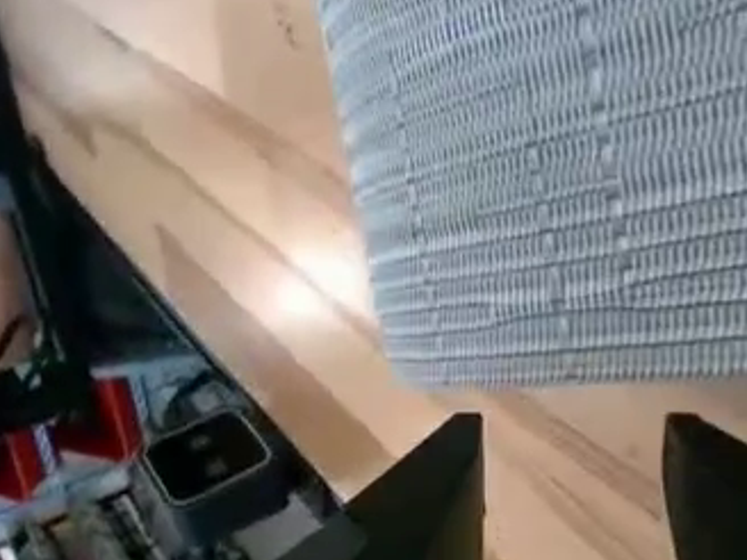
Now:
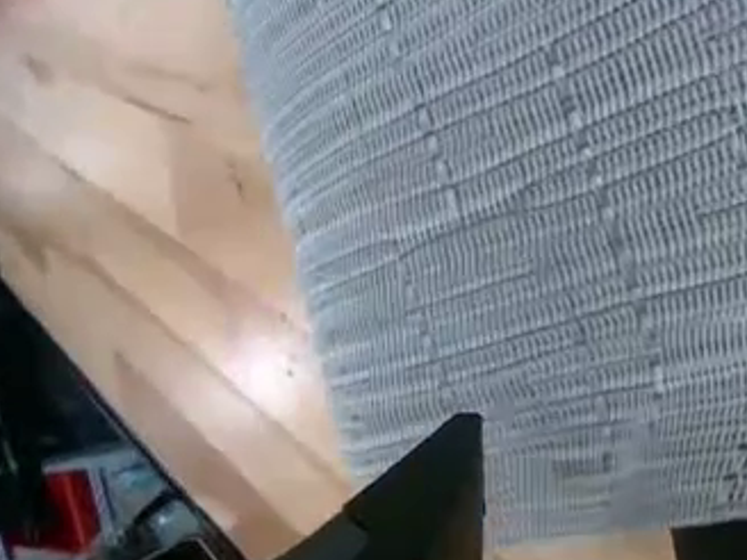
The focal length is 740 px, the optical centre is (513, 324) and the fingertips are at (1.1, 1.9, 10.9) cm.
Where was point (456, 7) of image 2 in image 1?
out of view
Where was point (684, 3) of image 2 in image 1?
out of view
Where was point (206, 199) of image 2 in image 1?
[253, 48]
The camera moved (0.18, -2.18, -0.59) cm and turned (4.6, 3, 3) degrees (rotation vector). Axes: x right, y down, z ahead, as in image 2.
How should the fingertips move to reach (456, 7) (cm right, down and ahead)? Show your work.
Same point in image 1: out of view, so can't triangulate
Depth: about 12.3 cm
Right of the camera = (x - centre x) * depth / focal length = (456 - 513) * 12.3 / 740 = -0.9 cm
Down from the camera = (y - centre y) * depth / focal length = (7 - 324) * 12.3 / 740 = -5.3 cm
From the fingertips = (right, down, depth) - fingertips = (-0.9, -5.3, 12.3) - (1.1, 1.9, 10.9) = (-2.0, -7.2, 1.4) cm
Would closing now pinch that exact spot? no
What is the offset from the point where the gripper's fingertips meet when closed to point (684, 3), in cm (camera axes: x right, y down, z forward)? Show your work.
Same point in image 1: out of view, so can't triangulate
Depth: about 9.6 cm
Right of the camera = (x - centre x) * depth / focal length = (684 - 513) * 9.6 / 740 = 2.2 cm
Down from the camera = (y - centre y) * depth / focal length = (3 - 324) * 9.6 / 740 = -4.2 cm
From the fingertips = (right, down, depth) - fingertips = (2.2, -4.2, 9.6) - (1.1, 1.9, 10.9) = (1.1, -6.1, -1.3) cm
Would closing now pinch that exact spot? no
